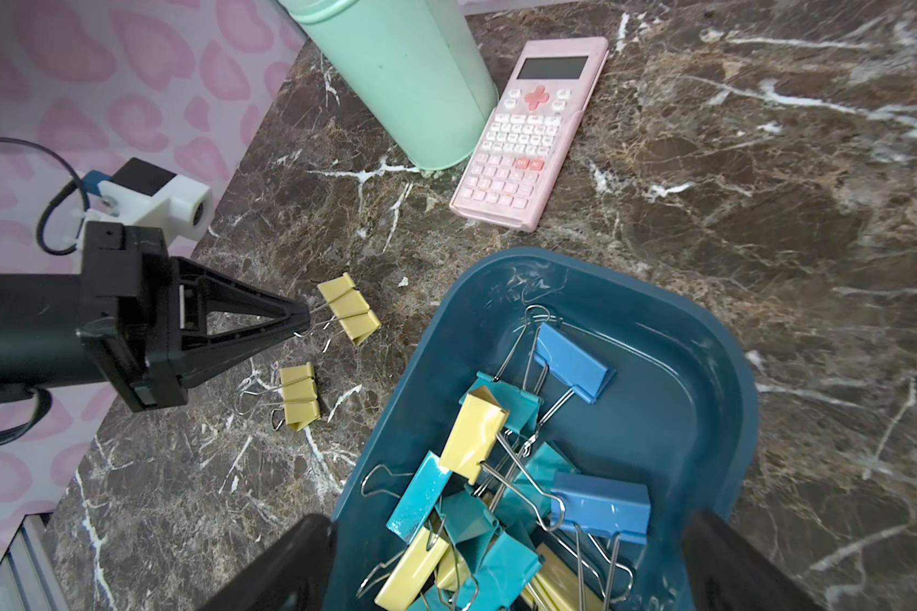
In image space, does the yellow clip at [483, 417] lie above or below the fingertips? above
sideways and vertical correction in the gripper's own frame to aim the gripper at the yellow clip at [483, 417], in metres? 0.013 m to the left; 0.054 m down
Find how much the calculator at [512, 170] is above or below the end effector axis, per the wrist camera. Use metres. 0.061 m up
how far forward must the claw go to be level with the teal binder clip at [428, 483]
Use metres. 0.103 m
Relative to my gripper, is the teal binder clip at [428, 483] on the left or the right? left
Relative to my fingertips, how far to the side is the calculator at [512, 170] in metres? 0.006 m to the right
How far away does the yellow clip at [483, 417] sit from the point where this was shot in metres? 0.217 m
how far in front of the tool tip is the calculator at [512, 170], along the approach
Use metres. 0.252 m
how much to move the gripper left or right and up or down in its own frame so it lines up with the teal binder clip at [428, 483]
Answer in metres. 0.048 m to the left; 0.098 m down
